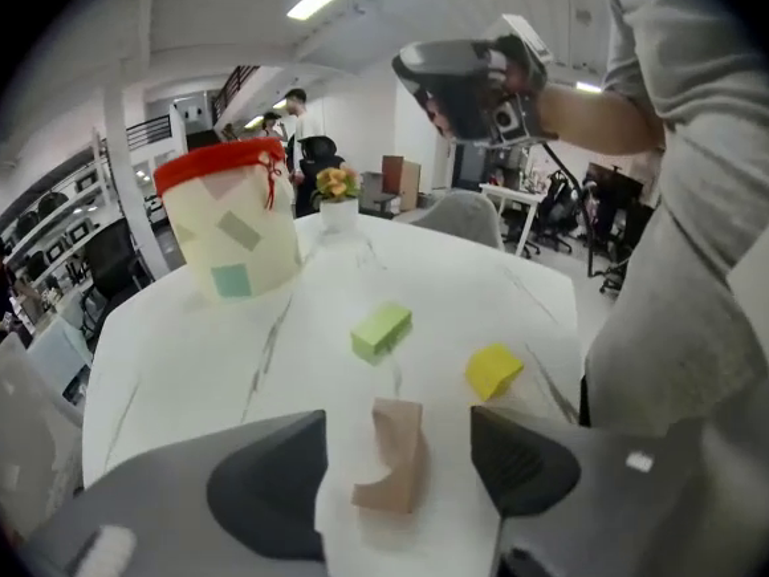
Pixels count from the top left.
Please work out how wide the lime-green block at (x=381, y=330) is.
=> 3.8 cm
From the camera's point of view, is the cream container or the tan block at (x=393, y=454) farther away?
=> the cream container
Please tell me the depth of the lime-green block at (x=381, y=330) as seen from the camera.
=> 18.3 cm
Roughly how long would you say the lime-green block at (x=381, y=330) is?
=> 6.8 cm
